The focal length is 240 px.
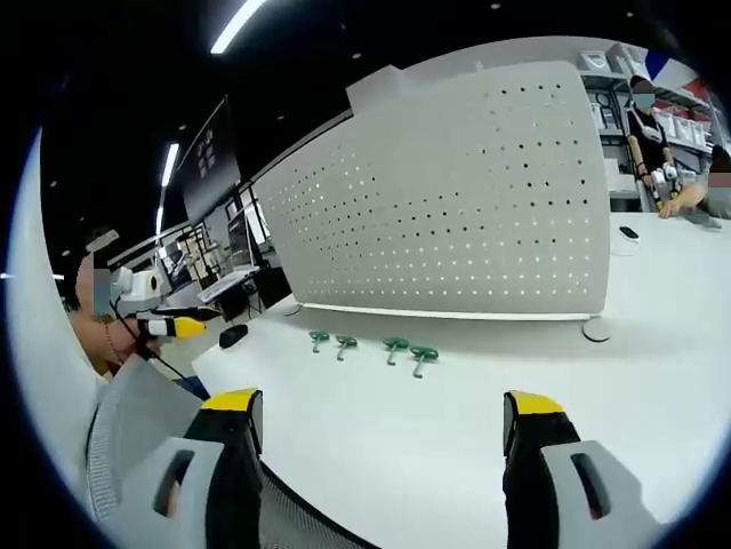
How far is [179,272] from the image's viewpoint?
3.680 meters

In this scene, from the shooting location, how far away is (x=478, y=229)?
0.317m

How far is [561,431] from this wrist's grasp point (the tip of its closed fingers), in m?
0.091

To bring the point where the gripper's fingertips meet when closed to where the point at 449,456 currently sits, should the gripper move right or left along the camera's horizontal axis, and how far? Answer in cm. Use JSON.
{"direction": "right", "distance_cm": 5.6}

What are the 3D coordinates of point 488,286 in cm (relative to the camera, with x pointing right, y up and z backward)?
(16.8, -0.8, -34.7)

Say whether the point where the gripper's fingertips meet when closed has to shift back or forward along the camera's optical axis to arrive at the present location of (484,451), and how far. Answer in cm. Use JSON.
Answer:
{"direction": "forward", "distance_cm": 4.4}

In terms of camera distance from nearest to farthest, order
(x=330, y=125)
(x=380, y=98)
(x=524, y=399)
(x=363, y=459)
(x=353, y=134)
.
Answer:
(x=524, y=399) < (x=363, y=459) < (x=353, y=134) < (x=380, y=98) < (x=330, y=125)

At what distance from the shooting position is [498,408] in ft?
0.695

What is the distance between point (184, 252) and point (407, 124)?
18.823ft

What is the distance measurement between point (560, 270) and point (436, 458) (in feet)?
0.937

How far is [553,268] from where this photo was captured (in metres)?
0.276

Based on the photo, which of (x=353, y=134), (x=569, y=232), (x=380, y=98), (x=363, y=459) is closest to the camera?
(x=363, y=459)

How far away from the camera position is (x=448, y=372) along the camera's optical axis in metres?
0.292

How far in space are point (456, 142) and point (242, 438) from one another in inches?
14.06

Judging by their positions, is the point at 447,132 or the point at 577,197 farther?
the point at 447,132

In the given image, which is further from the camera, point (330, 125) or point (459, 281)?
point (330, 125)

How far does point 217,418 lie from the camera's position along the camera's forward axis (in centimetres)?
6.9

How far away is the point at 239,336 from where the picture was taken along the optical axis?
563mm

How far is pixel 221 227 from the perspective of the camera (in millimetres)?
4366

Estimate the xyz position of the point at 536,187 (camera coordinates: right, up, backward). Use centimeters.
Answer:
(20.1, 12.1, -24.6)

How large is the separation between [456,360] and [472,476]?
0.559ft

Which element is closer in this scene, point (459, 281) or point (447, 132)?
point (447, 132)

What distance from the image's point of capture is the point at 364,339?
1.394 feet

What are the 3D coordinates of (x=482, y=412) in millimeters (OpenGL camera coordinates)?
(111, -141, -216)

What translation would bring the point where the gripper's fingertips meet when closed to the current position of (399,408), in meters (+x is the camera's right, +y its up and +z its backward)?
(0.012, -0.096, -0.131)

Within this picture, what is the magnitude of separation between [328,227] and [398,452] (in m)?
0.410

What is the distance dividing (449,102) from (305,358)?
1.557ft
